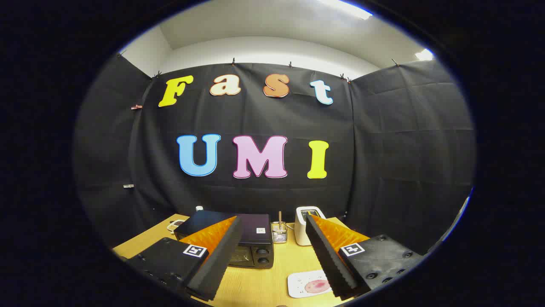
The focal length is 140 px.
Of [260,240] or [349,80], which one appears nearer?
[260,240]

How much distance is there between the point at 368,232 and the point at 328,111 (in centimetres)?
122.0

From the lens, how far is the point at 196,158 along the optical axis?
2.836 ft

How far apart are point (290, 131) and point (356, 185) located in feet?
2.44

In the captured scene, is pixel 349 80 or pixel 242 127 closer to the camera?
pixel 242 127

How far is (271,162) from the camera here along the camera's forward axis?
94.9 centimetres

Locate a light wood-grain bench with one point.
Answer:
[272, 277]

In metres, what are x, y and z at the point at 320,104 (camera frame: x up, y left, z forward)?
(0.529, -0.373, 1.061)

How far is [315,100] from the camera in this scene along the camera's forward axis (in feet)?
3.47

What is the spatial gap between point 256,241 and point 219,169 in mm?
679

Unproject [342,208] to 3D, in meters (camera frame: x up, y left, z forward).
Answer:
(-0.484, -0.564, 1.027)

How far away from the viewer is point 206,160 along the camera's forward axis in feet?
2.88

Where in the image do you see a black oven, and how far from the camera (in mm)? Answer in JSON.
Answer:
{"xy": [251, 243], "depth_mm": 320}

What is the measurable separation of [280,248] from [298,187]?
53.2 centimetres

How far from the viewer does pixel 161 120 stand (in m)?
0.81

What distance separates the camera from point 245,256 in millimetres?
318

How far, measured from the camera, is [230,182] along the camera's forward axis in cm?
89.8

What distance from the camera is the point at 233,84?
0.95 meters

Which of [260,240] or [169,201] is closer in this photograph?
[260,240]
